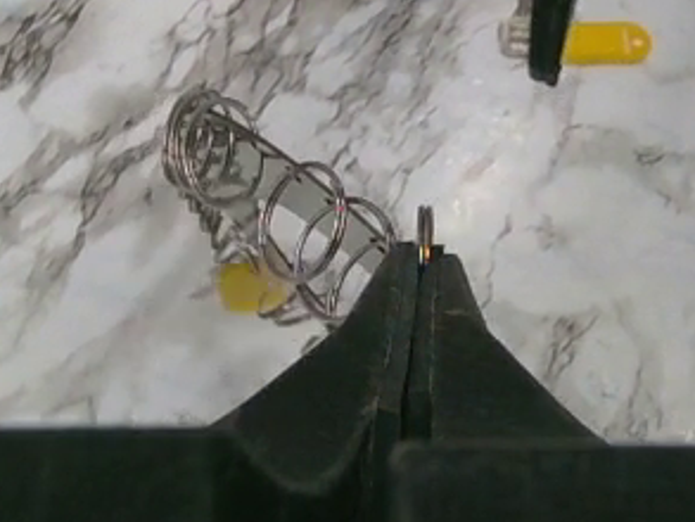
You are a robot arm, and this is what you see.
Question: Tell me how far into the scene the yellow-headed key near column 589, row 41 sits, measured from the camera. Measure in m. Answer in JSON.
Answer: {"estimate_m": 0.418}

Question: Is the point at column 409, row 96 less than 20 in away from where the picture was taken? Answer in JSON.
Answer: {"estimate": true}

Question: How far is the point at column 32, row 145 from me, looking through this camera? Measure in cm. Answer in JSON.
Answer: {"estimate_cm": 40.6}

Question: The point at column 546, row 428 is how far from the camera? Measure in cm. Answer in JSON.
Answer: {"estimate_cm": 8.1}

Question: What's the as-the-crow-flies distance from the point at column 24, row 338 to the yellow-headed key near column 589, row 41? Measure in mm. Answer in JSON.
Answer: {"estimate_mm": 272}

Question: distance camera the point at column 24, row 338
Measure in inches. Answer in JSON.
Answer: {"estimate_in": 14.9}

